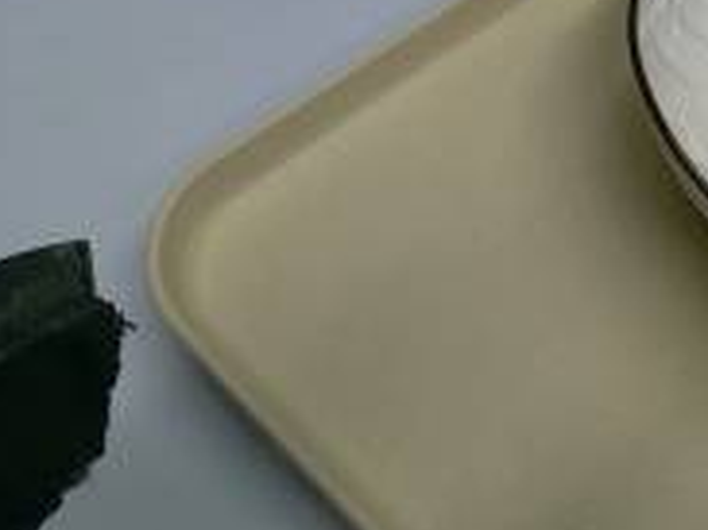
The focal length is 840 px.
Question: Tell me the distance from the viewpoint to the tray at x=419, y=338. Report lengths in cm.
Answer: 19.6 cm.

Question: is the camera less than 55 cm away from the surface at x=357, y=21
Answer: yes

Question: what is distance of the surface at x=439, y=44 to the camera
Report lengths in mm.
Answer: 242 mm.

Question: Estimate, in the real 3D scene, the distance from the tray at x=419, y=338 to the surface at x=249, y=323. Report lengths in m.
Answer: Approximately 0.040 m.

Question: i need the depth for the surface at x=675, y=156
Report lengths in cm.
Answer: The camera is 18.5 cm from the surface at x=675, y=156.

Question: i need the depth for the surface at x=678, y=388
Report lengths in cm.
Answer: It's 18.5 cm away.

